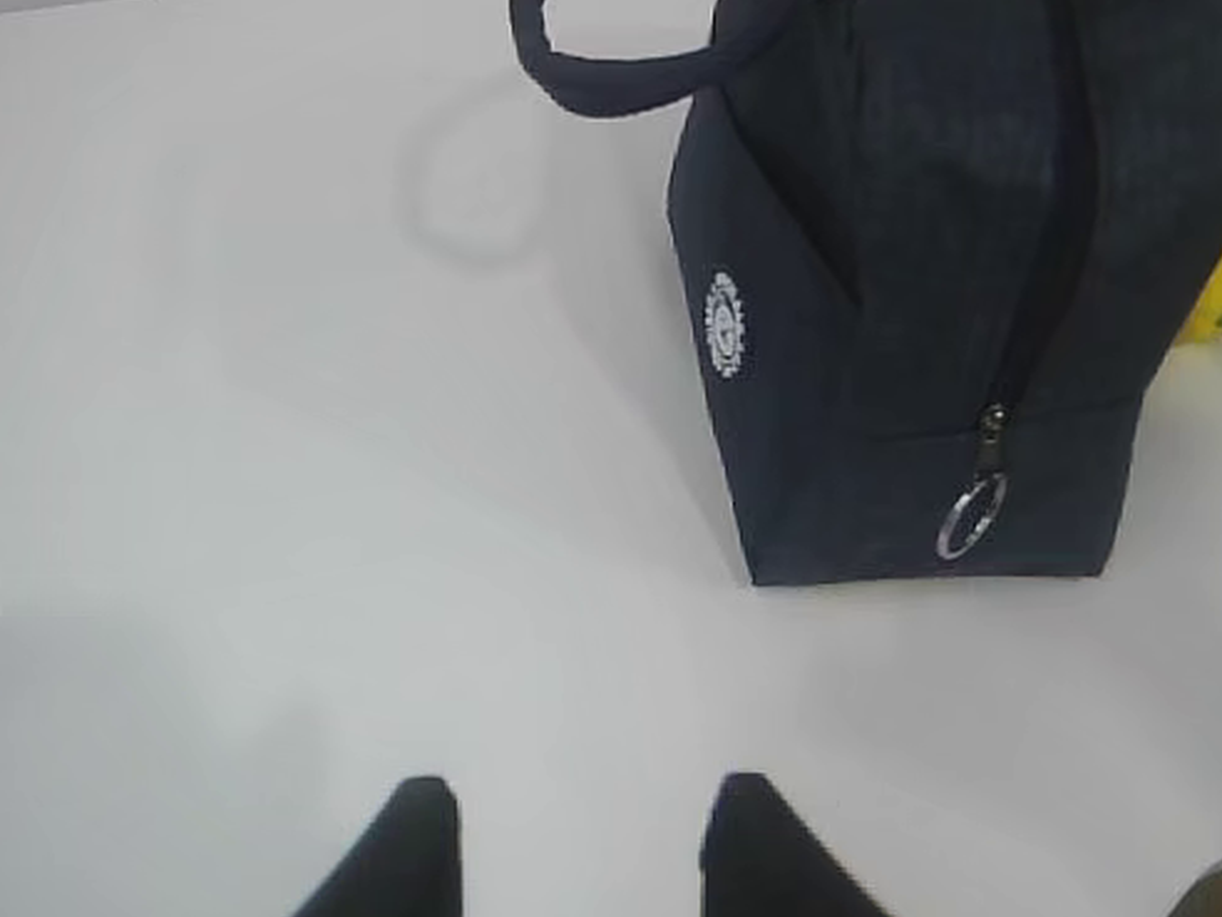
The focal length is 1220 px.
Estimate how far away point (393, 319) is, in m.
0.509
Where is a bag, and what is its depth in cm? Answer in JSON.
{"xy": [959, 202], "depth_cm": 29.6}
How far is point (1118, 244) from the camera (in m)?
0.304
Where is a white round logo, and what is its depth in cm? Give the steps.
Position in the image: (721, 314)
Endpoints: (725, 272), (725, 376)
Size in pixels = 376 - 272 = 104 px
Physical size ≈ 3.4 cm
Depth = focal length * physical size / size in pixels = 1220 * 3.4 / 104 = 39.9 cm
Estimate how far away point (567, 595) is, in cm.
42.4
